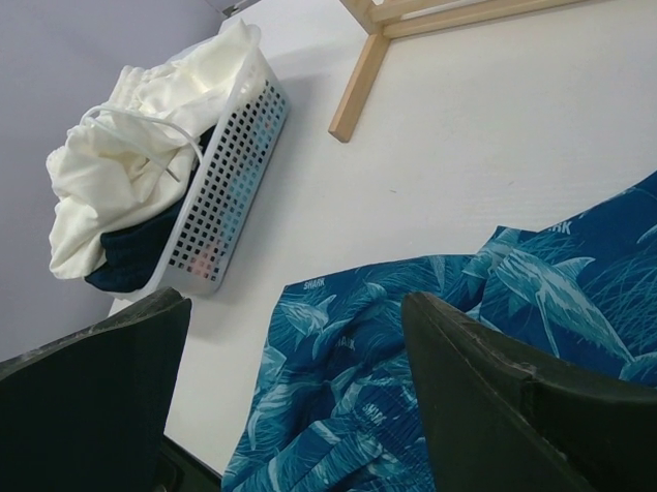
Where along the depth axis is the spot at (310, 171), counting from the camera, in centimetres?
about 51.6 centimetres
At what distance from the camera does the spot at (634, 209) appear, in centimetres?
about 27.0 centimetres
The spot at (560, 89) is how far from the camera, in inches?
about 14.0 inches
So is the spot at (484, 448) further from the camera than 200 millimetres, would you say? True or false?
false
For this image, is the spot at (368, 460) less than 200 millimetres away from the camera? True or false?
false
